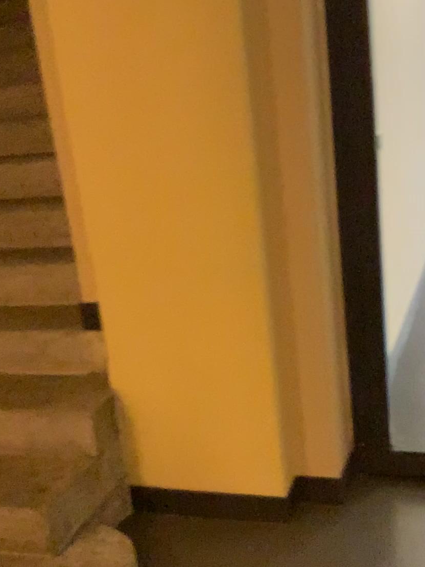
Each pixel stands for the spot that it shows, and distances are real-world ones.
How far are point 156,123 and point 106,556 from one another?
3.96 feet

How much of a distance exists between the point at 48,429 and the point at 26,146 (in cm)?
180

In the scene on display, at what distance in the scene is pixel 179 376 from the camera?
2542 mm

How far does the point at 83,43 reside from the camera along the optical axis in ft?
7.70

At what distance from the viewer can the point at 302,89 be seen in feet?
7.52

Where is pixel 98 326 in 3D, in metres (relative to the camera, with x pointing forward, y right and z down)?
(2.60, -0.36, 0.14)

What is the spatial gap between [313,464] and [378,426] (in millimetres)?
299

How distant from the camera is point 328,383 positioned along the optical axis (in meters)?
2.55

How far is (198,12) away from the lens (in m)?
2.20

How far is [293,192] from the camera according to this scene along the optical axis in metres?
2.38

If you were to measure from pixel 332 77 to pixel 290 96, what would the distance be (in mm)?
180

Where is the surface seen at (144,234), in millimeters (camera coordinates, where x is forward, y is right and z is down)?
(2444, -200, -143)

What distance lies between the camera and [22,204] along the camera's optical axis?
3549 millimetres

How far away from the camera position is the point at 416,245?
4.65 meters

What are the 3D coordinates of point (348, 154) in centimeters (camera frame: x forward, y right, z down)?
(249, 41, -39)

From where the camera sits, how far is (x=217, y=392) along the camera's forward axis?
251 cm
